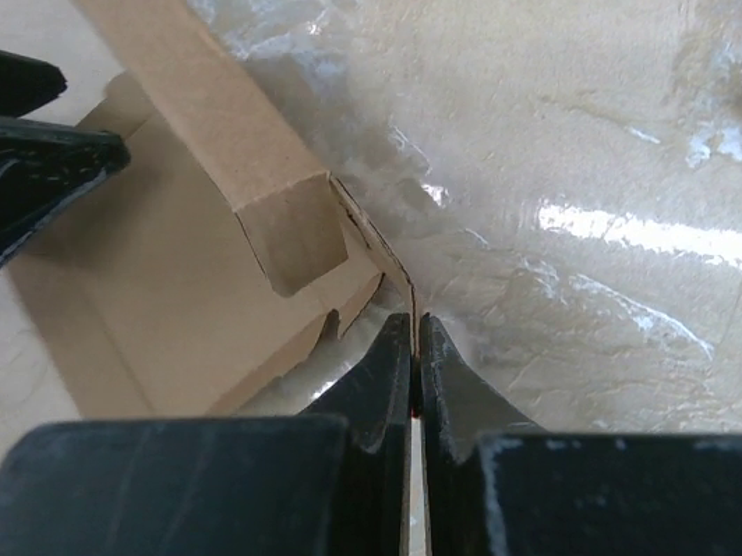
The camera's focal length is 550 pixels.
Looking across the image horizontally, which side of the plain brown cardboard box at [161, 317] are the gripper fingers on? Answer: right
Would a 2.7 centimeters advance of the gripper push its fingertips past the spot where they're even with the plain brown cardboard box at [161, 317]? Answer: no
